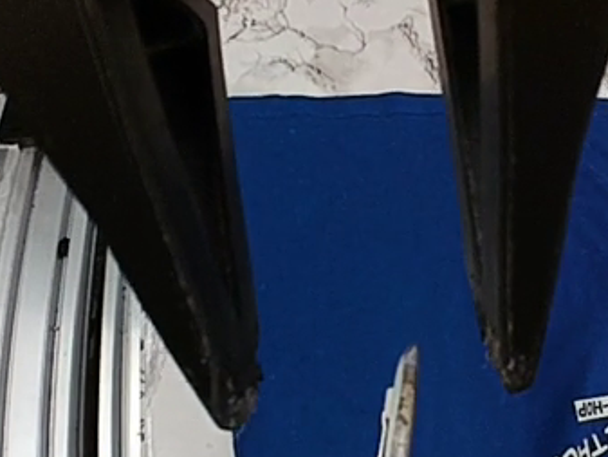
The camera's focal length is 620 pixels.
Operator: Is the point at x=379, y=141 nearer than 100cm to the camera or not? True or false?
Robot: true
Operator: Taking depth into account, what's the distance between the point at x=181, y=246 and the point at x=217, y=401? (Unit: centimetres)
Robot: 2.2cm
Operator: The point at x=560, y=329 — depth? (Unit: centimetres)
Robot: 32.4cm
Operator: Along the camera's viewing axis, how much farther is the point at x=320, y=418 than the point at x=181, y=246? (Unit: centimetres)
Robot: 23.1cm
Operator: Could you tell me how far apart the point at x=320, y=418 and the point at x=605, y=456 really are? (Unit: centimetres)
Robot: 15.6cm
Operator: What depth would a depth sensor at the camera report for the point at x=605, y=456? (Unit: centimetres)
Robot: 28.7cm
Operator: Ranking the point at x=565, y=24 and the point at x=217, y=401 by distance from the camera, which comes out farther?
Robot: the point at x=217, y=401
